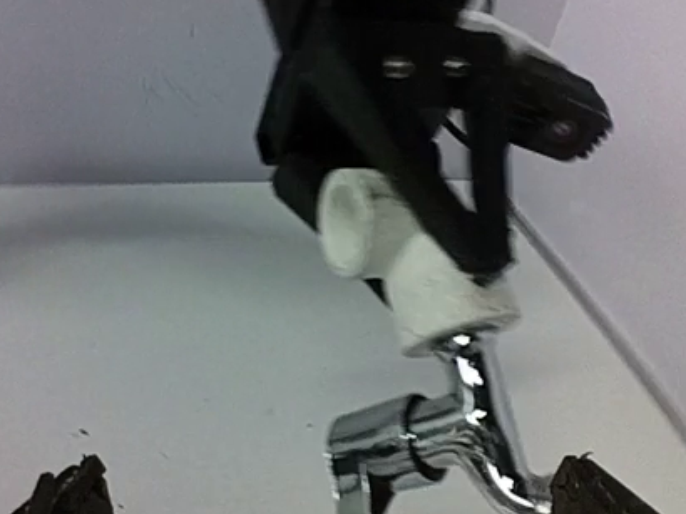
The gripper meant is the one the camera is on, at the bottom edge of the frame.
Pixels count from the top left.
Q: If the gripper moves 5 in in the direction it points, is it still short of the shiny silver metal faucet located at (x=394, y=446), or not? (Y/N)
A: N.
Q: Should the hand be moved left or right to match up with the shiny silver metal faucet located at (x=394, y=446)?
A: Right, I think.
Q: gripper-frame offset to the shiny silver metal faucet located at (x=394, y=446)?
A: Shift 0.7 in to the right, 1.8 in down and 2.0 in forward.
